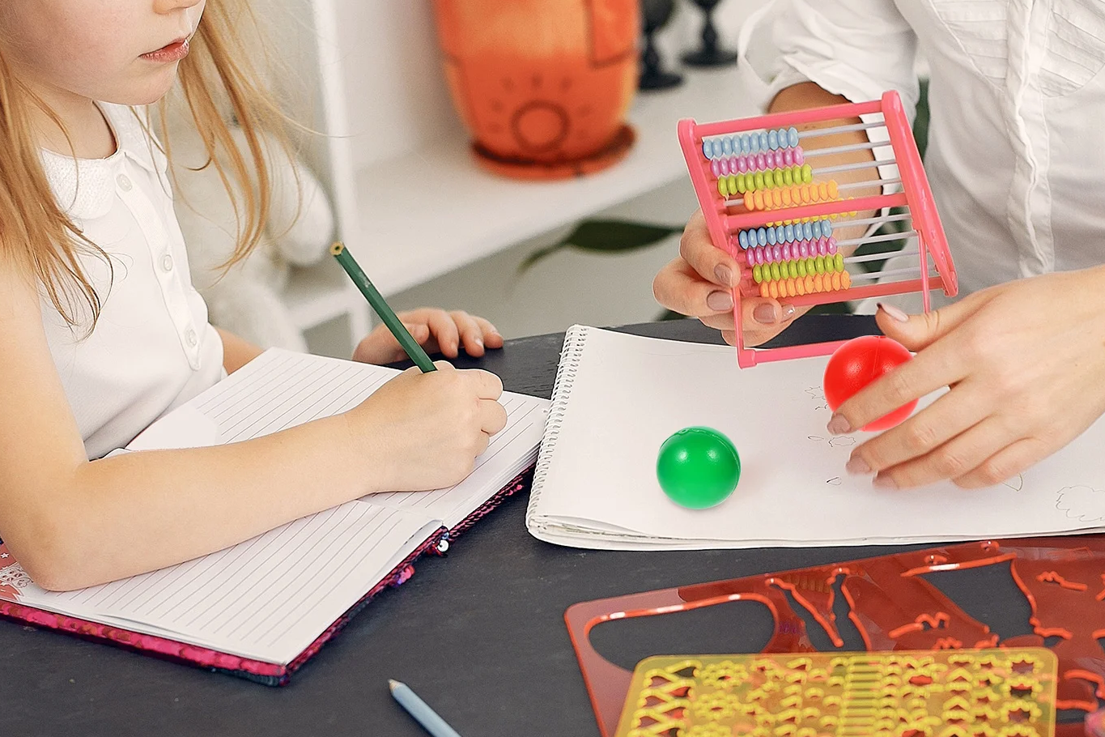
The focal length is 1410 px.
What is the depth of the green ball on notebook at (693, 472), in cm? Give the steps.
Edges: (656, 467), (740, 467)
Physical span ≈ 5.4 cm
Apparent span = 740 − 656 = 84 px
Distance = focal length × physical span ÷ apparent span = 1410 × 5.4 ÷ 84 = 90.6 cm
